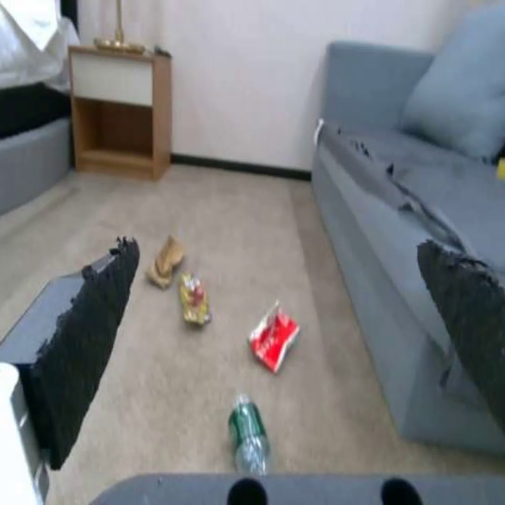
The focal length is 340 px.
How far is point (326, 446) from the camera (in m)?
0.627
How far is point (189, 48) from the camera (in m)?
1.844
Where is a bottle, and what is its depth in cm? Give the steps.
Position in the image: (248, 435)
Endpoints: (230, 438), (266, 432)
Size in pixels = sqrt((266 - 230)**2 + (438 - 432)**2) = 36 px
Actual size ~ 5.9 cm
Depth = focal length * actual size / size in pixels = 340 * 5.9 / 36 = 55.7 cm
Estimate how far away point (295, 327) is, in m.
0.876
